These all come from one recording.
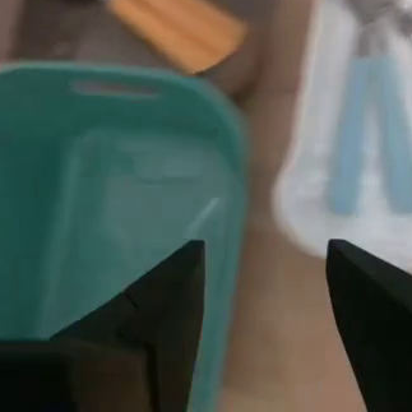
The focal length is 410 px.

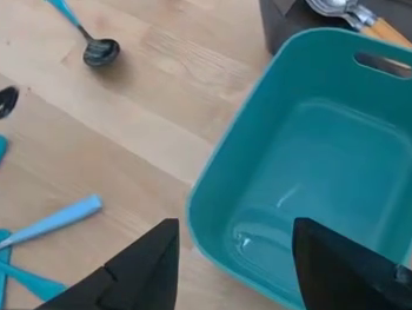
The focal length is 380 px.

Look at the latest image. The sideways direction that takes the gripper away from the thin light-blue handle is right.
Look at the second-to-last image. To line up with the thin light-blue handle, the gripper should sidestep right.
